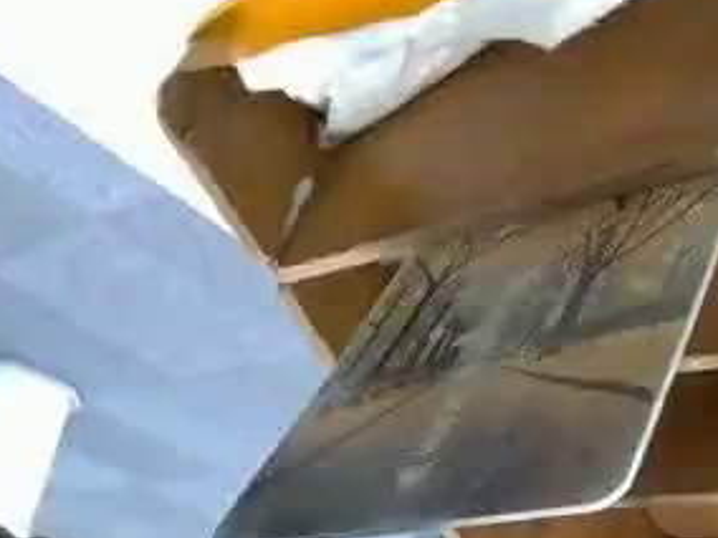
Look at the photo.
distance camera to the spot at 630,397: 97 millimetres.
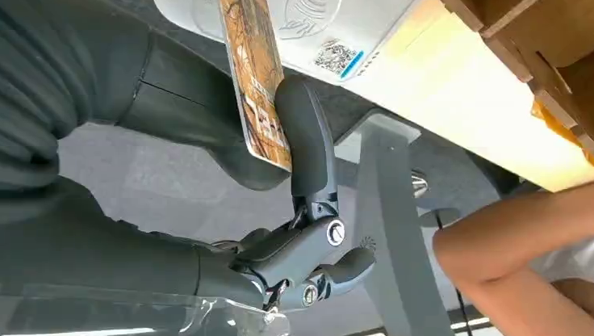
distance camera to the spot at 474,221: 486 millimetres.
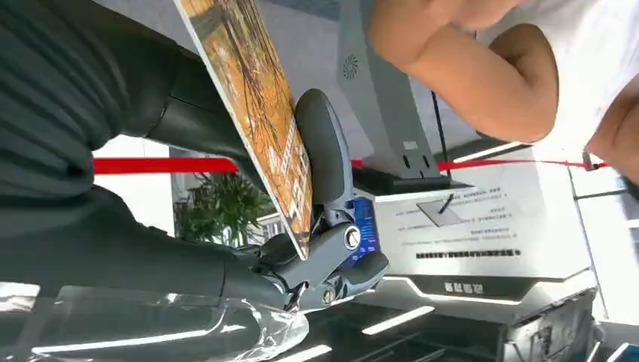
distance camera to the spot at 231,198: 2584 millimetres.
